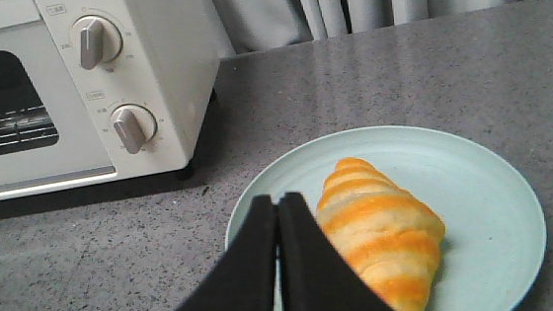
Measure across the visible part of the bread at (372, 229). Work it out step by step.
Actual span ≈ 8.6 cm
Edge pixels: (323, 192), (433, 275)
Span in the image = √((433 - 323)² + (275 - 192)²) = 138 px
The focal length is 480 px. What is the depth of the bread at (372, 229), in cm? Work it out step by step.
Depth = focal length × actual span / span in the image = 480 × 8.6 / 138 = 29.9 cm
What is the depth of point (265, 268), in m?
0.080
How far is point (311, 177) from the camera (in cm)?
39.5
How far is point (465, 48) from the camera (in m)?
0.543
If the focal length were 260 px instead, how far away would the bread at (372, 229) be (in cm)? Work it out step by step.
Depth = focal length × actual span / span in the image = 260 × 8.6 / 138 = 16.2 cm
